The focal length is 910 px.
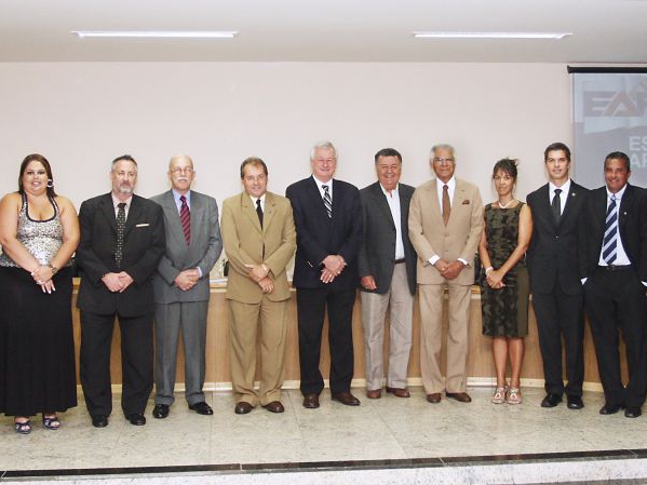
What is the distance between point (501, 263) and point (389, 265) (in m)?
0.76

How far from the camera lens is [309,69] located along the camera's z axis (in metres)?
7.93

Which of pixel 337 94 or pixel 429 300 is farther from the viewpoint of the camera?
pixel 337 94

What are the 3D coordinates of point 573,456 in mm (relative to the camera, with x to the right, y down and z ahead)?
(1331, 1141, 4803)

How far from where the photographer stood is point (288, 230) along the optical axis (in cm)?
599

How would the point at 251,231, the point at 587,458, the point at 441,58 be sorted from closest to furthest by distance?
the point at 587,458 < the point at 251,231 < the point at 441,58

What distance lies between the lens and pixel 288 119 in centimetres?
793

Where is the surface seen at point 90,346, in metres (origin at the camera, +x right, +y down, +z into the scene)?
(-1.41, 0.63, 5.58)

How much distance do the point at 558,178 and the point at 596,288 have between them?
0.76 m

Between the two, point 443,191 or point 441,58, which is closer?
point 443,191

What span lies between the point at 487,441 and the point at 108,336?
238 centimetres

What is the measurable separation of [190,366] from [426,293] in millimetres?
1653

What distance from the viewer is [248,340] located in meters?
5.98

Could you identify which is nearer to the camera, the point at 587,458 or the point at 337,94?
the point at 587,458

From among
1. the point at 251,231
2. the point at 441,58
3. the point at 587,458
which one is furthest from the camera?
the point at 441,58

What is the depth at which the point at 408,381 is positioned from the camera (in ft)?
22.4

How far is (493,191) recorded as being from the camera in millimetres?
8076

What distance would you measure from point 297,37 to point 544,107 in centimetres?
255

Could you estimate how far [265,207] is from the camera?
19.4ft

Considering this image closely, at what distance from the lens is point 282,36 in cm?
670

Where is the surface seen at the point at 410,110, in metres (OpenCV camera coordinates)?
(0.77, -1.16, 7.99)

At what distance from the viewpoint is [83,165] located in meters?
7.82

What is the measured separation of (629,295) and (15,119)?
517 centimetres
